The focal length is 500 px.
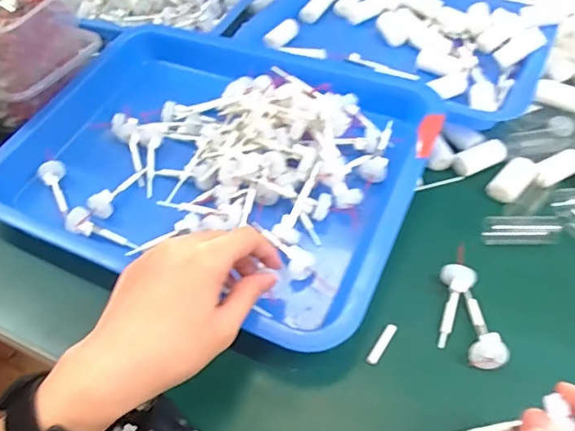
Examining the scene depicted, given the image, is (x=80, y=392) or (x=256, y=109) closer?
(x=80, y=392)

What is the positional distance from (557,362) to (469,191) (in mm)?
147

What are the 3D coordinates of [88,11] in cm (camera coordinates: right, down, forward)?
(-22.4, -22.8, 55.2)

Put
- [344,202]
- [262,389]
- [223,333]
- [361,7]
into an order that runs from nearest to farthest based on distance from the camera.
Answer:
1. [223,333]
2. [262,389]
3. [344,202]
4. [361,7]

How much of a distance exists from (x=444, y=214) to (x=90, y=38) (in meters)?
0.368

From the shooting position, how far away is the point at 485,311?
1.166 ft

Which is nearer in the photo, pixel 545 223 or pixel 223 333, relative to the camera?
pixel 223 333

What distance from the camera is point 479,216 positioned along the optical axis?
0.405m

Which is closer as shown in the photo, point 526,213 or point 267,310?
point 267,310

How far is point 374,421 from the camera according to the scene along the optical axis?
31.4 cm

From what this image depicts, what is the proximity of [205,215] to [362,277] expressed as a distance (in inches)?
5.01

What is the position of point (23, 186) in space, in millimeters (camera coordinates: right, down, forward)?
(-229, -25, 422)

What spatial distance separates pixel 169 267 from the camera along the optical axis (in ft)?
0.876

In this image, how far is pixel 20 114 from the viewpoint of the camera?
472 mm

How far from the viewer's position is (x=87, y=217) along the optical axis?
15.40 inches

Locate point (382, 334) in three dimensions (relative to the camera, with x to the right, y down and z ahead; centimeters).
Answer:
(6.2, 7.9, 33.9)

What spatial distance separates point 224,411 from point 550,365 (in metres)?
0.209

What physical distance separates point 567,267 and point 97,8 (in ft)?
1.743

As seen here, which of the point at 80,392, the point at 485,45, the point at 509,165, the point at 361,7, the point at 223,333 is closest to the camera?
the point at 80,392

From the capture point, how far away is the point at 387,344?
1.099 ft

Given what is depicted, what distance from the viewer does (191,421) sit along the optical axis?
11.70 inches

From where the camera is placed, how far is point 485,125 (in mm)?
455

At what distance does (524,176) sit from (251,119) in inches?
9.05
